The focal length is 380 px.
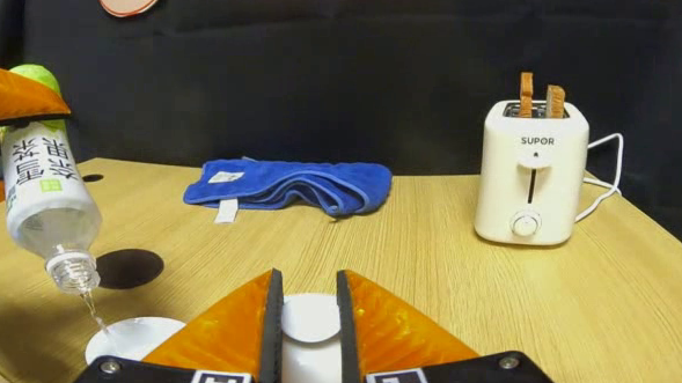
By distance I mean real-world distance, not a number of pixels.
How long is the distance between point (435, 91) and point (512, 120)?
0.198 meters

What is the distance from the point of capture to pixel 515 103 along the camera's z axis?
0.450 m

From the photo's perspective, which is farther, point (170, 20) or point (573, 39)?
point (170, 20)

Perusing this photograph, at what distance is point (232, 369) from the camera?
0.292 feet

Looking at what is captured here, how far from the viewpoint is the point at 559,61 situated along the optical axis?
1.405ft

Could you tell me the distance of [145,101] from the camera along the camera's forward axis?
658 millimetres

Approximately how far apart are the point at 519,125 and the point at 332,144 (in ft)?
1.111

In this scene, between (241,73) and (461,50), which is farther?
(241,73)

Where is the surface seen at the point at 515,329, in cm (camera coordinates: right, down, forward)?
(14.1, 13.5, 25.9)

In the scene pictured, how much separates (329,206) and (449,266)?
0.680 ft

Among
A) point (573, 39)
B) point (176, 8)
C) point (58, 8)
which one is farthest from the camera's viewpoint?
point (58, 8)

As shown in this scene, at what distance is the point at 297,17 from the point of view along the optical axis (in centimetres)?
50.9

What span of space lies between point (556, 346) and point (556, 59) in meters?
0.420

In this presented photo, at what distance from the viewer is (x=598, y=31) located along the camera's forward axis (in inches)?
15.08

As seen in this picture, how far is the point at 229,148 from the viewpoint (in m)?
0.668

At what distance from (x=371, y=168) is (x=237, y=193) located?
0.708 ft

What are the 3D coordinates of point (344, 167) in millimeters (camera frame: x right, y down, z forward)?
(6, -44, 600)

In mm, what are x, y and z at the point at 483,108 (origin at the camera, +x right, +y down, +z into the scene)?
(215, -131, 511)

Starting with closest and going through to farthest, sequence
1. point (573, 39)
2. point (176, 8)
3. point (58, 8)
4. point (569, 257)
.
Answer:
point (569, 257), point (573, 39), point (176, 8), point (58, 8)

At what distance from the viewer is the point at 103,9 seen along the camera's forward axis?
58.3cm

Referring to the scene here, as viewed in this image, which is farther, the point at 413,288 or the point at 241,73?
the point at 241,73

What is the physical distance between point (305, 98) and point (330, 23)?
14.5cm

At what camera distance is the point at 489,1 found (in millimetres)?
416
